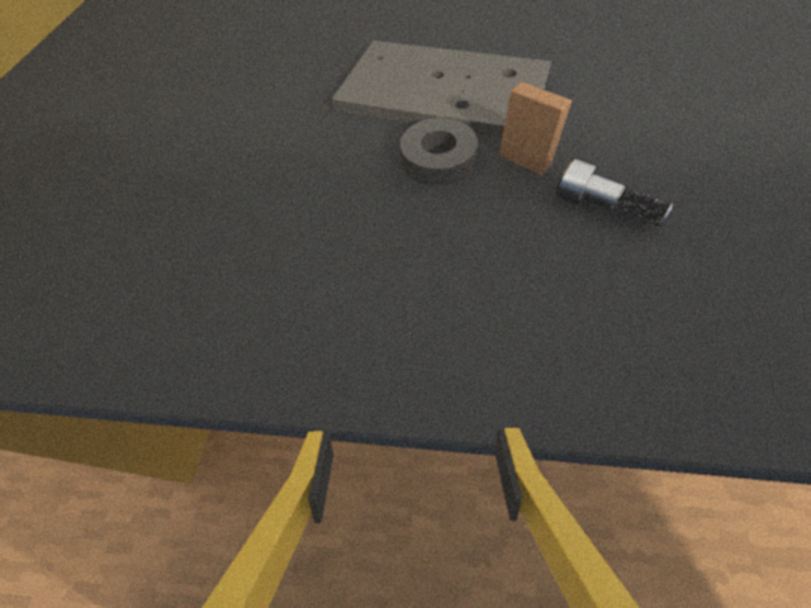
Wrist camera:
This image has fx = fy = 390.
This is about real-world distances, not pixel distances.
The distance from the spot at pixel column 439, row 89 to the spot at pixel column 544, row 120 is 14.0 centimeters.
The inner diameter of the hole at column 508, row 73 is 1.6 centimeters.
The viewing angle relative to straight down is 30 degrees.
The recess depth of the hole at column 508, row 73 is 0.7 centimeters.
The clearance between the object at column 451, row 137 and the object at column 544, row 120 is 2.2 centimeters.
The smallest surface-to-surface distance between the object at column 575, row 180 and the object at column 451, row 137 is 7.5 centimeters.
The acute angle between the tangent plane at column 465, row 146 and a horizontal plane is 0 degrees.
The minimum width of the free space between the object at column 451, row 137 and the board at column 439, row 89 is 1.1 centimeters.
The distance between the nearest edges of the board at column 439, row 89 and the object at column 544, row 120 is 1.2 centimeters.
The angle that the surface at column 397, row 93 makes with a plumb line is 90 degrees.
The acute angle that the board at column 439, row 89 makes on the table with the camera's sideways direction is 19 degrees.
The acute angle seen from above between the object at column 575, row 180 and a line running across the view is 35 degrees.
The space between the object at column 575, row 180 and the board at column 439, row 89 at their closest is 5.9 centimeters.
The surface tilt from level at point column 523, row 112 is 90 degrees.
